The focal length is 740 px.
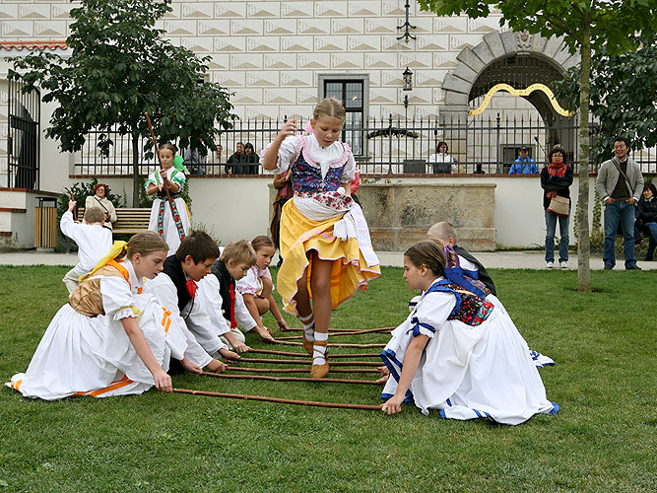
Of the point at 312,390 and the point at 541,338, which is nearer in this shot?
the point at 312,390

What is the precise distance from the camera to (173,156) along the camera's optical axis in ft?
27.3

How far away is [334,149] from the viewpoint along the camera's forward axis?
515 centimetres

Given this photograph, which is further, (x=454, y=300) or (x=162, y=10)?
(x=162, y=10)

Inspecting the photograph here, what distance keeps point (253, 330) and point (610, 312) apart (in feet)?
11.3

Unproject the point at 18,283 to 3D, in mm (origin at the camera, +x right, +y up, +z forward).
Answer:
(-3867, -460, 9152)

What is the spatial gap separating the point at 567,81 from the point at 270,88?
25.2 ft

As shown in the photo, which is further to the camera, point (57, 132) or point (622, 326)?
point (57, 132)

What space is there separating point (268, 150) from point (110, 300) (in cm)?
146

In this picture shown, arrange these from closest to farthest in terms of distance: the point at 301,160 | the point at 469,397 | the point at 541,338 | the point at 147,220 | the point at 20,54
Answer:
the point at 469,397 → the point at 301,160 → the point at 541,338 → the point at 147,220 → the point at 20,54

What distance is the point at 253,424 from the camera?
3697 millimetres

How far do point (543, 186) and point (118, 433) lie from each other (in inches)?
350

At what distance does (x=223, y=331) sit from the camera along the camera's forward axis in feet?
17.8

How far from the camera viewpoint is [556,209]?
10.9 m

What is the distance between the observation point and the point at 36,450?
3288 mm

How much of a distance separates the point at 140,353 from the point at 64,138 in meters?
11.6

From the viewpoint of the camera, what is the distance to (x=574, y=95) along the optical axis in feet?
50.0

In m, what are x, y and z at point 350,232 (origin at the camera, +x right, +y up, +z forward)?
(0.15, 0.10, 4.97)

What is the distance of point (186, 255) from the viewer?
480cm

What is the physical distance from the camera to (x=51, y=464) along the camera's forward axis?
10.2 feet

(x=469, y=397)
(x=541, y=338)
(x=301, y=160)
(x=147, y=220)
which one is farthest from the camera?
(x=147, y=220)

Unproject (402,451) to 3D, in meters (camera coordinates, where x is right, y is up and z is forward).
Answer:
(0.33, -0.92, 3.32)

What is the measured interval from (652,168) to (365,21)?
790 cm
